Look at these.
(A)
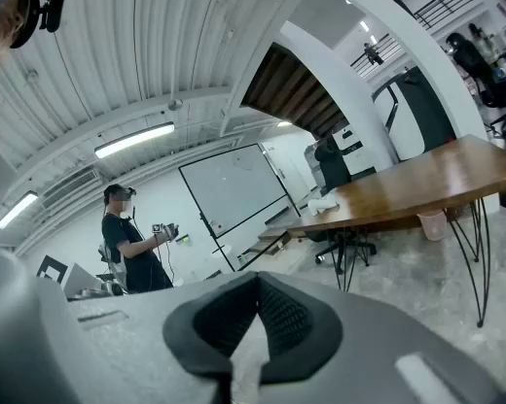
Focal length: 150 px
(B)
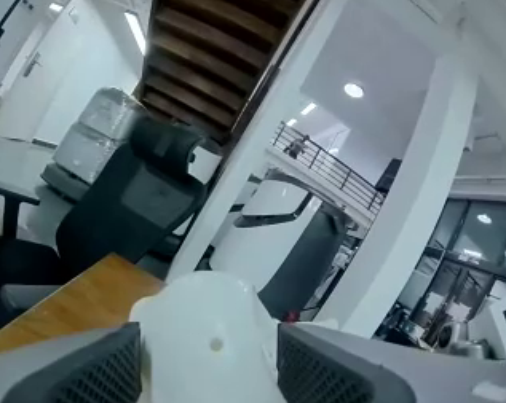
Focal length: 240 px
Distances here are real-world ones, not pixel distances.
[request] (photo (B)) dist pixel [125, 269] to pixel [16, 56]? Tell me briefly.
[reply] Around 309 cm, point to point.
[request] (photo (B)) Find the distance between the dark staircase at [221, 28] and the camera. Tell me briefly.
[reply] Estimated at 200 cm.
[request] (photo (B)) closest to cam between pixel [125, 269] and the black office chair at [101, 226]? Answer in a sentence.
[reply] Pixel [125, 269] is closest.
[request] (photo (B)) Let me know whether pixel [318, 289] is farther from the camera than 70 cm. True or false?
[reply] true
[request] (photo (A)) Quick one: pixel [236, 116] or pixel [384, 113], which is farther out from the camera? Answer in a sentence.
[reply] I think pixel [236, 116].
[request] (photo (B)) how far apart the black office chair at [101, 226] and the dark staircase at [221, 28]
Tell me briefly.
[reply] approx 218 cm
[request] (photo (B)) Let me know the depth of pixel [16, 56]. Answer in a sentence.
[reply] I'd say 164 cm.
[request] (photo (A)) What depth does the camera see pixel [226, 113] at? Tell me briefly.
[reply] Depth: 247 cm.
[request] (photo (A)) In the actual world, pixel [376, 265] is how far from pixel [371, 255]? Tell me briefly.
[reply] About 16 cm, straight-line.
